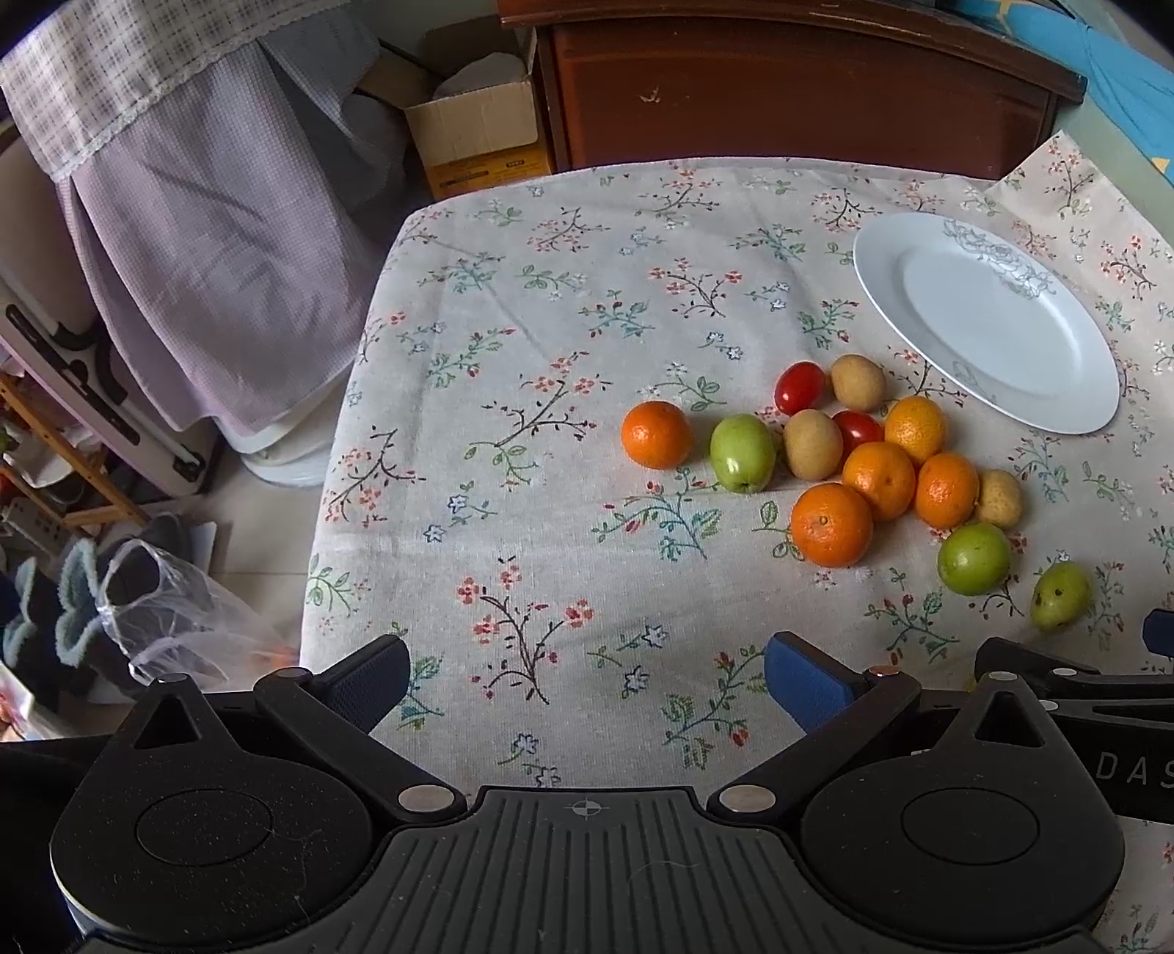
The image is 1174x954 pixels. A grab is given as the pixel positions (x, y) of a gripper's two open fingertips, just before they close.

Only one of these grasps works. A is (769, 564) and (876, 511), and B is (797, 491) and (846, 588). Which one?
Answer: B

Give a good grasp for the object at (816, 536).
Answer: [[769, 501], [882, 573]]

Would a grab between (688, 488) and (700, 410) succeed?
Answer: No

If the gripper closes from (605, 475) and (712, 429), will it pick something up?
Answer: No

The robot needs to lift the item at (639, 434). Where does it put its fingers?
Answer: [[643, 499], [663, 398]]

